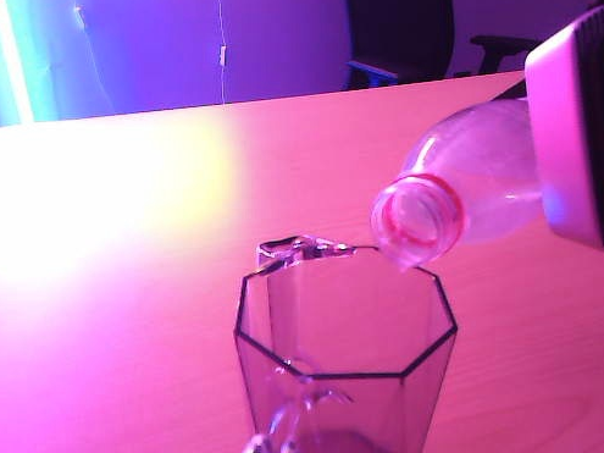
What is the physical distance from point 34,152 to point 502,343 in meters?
0.50

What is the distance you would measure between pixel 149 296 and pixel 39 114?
1.58 m

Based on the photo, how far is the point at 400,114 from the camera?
28.08 inches

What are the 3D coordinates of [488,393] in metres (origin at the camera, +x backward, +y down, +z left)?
(-0.295, 0.091, -0.101)

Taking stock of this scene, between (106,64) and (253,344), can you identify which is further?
(106,64)

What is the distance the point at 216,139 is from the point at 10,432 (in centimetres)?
40.6

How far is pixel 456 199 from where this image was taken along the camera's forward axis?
20.3 centimetres

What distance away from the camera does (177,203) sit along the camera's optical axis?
49.4 centimetres

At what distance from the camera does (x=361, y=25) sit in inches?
62.03

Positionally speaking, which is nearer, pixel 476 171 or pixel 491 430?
pixel 476 171

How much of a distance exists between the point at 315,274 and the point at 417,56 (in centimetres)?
160.7

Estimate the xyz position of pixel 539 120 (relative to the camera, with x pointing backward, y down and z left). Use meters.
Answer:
(-0.191, -0.037, -0.083)

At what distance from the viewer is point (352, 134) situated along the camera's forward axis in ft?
2.11

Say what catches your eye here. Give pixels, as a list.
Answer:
- clear faceted mug [344, 398]

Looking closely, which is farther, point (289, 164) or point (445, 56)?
point (445, 56)

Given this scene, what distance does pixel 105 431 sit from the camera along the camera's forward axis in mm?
279

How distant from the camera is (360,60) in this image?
4.950 ft

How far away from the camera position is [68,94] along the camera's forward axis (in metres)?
1.74
